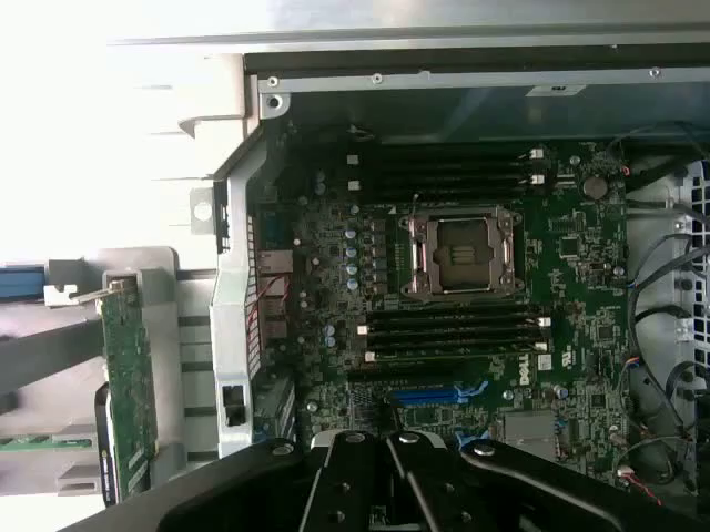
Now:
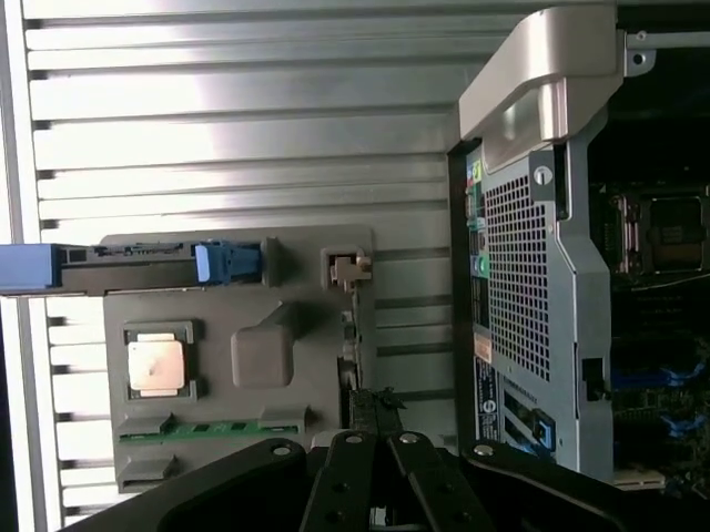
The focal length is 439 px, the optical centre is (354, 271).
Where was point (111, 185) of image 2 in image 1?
out of view
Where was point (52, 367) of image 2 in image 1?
out of view
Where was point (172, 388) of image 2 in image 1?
out of view
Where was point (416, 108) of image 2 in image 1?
hidden
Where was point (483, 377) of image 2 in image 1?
hidden
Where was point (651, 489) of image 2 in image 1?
hidden
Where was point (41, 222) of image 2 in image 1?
out of view
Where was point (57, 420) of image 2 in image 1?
out of view
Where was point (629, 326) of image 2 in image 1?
[420, 344]
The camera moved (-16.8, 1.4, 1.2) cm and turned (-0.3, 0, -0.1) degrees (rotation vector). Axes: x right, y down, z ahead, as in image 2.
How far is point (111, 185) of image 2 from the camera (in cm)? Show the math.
Same point in image 1: out of view, so can't triangulate
Depth by eye: about 35.5 cm
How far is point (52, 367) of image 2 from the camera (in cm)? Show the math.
Same point in image 1: out of view, so can't triangulate
Depth by eye: about 35.8 cm
